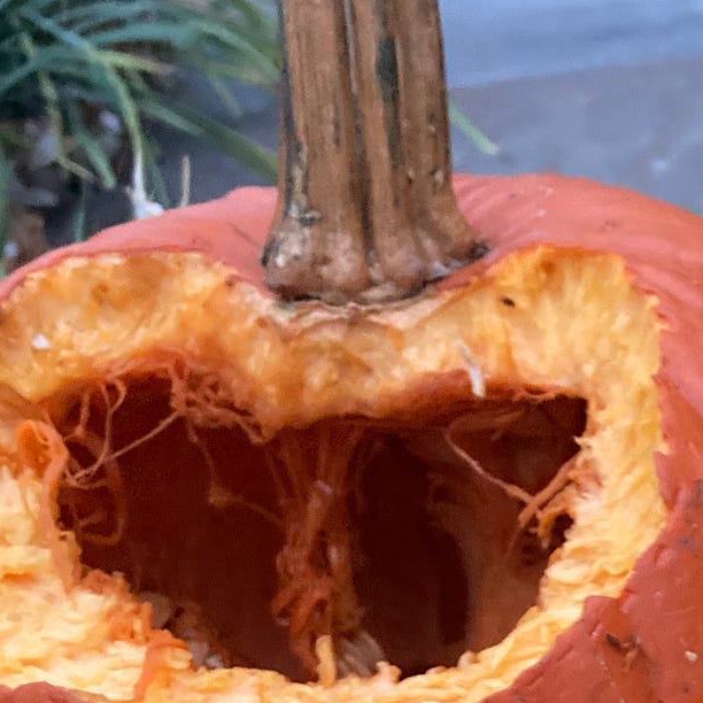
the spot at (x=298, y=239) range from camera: 56 cm
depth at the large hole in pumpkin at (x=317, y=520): 62 cm
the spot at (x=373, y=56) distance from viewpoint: 55 cm
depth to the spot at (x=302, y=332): 56 cm
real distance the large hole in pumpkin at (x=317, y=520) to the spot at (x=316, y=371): 7 cm
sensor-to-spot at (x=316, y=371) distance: 56 cm
